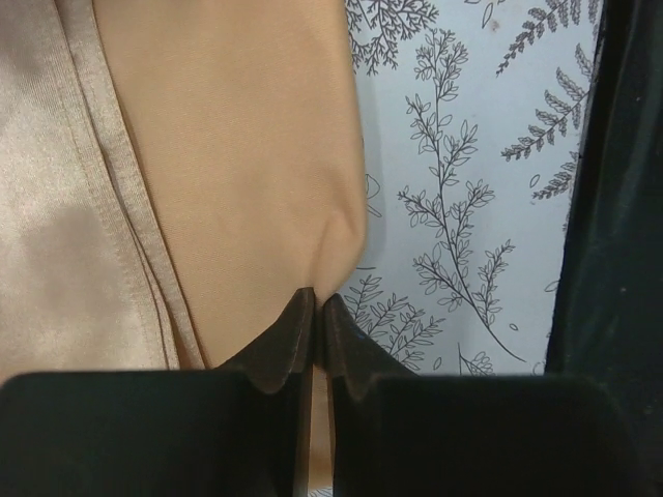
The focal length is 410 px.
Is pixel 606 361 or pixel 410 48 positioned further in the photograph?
pixel 606 361

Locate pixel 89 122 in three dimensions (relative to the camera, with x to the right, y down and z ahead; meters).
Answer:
(-0.077, -0.043, 0.132)

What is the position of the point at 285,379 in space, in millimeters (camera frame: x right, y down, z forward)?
(-7, 23, 73)

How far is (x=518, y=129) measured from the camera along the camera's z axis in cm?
14.5

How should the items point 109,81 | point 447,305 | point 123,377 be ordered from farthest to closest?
point 447,305
point 109,81
point 123,377

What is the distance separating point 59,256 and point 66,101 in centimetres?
5.2

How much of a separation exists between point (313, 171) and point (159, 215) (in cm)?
5.7

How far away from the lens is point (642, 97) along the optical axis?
144 mm

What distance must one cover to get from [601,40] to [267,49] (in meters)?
0.115

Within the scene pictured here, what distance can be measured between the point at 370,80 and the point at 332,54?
16 mm

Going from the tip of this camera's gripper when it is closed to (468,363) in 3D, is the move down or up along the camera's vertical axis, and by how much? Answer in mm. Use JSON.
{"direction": "down", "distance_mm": 28}

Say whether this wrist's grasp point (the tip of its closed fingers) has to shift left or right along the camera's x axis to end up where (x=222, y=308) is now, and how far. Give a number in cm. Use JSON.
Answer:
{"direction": "left", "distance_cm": 3.7}

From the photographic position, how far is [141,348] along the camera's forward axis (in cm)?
15.0

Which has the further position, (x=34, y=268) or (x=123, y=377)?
(x=34, y=268)

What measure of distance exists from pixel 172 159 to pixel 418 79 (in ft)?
0.292

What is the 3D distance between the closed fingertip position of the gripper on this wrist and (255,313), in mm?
25

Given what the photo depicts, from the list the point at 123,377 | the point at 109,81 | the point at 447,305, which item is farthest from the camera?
the point at 447,305

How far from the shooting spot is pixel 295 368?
0.278ft

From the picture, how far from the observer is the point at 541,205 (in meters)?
0.151

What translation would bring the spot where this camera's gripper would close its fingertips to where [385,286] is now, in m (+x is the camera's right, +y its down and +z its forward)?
(0.025, -0.005, 0.007)

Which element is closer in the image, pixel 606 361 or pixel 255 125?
pixel 255 125

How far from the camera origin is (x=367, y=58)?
0.449 ft

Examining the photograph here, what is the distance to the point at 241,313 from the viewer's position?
0.505ft

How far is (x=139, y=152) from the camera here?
139 mm

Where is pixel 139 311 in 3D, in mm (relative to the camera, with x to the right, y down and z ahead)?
(-67, 21, 147)

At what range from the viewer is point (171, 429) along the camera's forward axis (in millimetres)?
31

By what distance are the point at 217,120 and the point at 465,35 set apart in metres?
0.089
